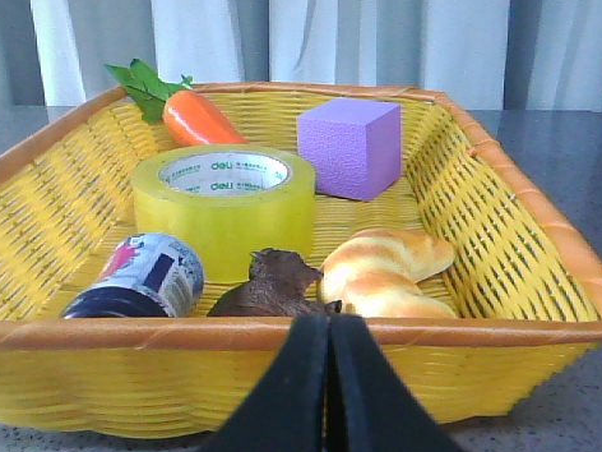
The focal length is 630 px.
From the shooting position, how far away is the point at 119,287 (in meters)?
0.264

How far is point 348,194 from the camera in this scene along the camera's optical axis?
0.466 meters

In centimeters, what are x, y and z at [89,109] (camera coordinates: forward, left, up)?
(46.5, 15.4, 8.5)

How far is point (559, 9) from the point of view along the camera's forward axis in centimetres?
68.6

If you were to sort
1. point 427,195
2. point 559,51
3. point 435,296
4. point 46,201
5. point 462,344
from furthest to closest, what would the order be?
point 559,51 → point 427,195 → point 46,201 → point 435,296 → point 462,344

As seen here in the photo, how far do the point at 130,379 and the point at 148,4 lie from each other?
0.619 metres

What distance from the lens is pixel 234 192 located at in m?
0.435

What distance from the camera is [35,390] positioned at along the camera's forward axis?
0.234 metres

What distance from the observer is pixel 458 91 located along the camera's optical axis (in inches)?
28.68

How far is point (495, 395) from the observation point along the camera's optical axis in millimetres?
250

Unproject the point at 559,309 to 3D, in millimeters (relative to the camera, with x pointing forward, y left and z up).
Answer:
(247, -102, -33)

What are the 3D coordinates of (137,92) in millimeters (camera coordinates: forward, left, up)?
(524, 135, 110)

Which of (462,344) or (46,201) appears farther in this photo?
(46,201)

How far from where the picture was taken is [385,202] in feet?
1.521

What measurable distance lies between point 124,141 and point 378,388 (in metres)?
0.445

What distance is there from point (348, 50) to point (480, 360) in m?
0.551

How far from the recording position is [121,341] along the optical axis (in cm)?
20.6

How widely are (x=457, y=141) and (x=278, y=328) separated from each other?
28.6 cm

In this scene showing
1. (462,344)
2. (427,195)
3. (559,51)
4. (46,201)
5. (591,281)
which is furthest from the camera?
(559,51)

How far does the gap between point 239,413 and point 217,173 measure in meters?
0.356

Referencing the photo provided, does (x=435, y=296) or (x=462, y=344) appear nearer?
(x=462, y=344)

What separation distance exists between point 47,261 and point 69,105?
1.531ft

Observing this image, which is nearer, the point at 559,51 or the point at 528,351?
the point at 528,351
